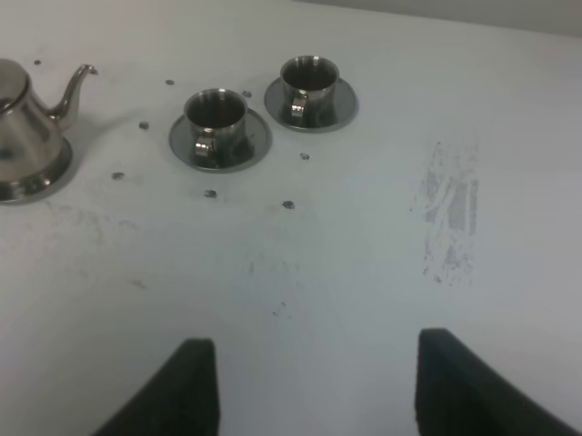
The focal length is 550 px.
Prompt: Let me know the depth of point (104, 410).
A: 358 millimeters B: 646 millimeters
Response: A: 358 millimeters

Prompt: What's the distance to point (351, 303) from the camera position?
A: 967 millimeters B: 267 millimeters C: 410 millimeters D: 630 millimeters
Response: C: 410 millimeters

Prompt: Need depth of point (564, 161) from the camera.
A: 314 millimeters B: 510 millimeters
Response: B: 510 millimeters

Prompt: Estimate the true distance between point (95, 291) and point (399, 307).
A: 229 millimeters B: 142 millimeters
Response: A: 229 millimeters

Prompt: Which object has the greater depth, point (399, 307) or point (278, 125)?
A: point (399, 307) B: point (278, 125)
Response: B: point (278, 125)

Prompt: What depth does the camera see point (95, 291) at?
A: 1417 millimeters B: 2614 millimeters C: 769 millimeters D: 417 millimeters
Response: D: 417 millimeters

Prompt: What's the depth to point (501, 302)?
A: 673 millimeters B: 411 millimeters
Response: B: 411 millimeters

